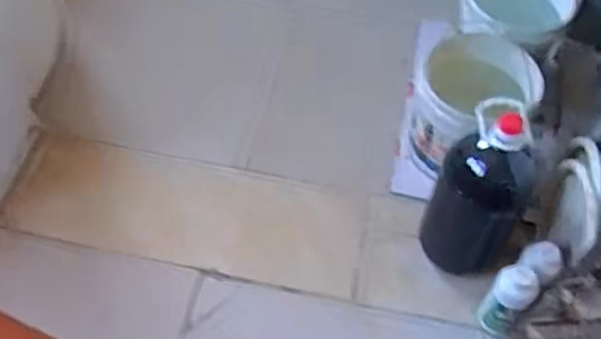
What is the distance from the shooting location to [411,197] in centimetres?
155.7

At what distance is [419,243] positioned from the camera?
146.3cm

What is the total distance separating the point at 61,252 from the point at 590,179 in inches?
43.65

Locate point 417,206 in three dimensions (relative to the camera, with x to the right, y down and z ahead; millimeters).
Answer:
(268, 84, 1528)

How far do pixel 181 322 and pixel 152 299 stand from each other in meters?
0.082

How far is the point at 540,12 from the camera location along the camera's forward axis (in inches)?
61.82

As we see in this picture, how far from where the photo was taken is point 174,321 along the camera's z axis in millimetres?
1371

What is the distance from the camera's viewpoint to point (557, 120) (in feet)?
5.361

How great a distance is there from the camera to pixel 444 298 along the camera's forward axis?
1360 mm

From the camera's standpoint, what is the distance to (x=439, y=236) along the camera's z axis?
1.355 metres

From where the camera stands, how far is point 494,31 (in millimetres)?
1473

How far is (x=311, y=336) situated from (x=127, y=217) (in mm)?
505

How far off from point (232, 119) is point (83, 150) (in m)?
0.671

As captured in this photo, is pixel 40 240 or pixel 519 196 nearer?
pixel 519 196

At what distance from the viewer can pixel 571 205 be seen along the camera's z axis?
1.389 m

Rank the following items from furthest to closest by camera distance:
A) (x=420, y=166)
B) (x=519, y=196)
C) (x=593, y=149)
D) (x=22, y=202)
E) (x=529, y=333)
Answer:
(x=420, y=166)
(x=22, y=202)
(x=593, y=149)
(x=519, y=196)
(x=529, y=333)

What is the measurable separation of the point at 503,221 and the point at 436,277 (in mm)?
213

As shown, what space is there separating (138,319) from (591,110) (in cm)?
116.5

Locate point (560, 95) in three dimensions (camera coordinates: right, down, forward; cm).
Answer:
(68.0, -19.5, 174.0)

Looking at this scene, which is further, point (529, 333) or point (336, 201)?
point (336, 201)

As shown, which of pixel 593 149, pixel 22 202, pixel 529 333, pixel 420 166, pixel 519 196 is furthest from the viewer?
pixel 420 166

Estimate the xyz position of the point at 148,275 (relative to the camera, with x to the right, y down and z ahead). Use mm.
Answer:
(-327, 227, 1424)

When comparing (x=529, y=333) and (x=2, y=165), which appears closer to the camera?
(x=529, y=333)
